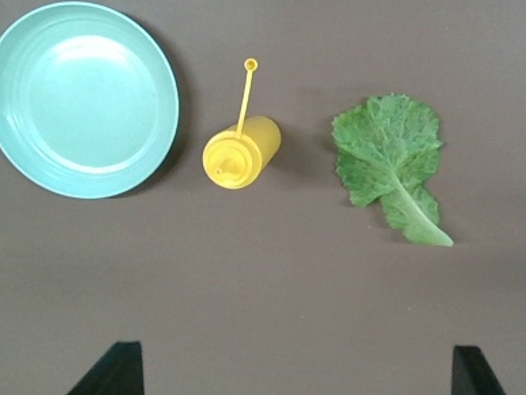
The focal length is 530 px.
What two moves in the plane at right angles to the fingers would put the TCP in line with the yellow squeeze bottle at column 239, row 153?
Shift 2.5 in left and 1.6 in up.
Given the wrist camera frame, should the end effector be moved up or down to point directly at the green lettuce leaf at column 386, row 139?
Nudge it up.
The yellow squeeze bottle at column 239, row 153 — how far ahead of the fingertips along the approach axis?
9.9 in.
What's the left-right separation from the fingertips to the green lettuce leaf at column 386, row 139?
I'd say 2.5 in right.
How far in front of the end effector tip, along its axis, is the green lettuce leaf at column 386, row 139?
15.1 in in the pointing direction.
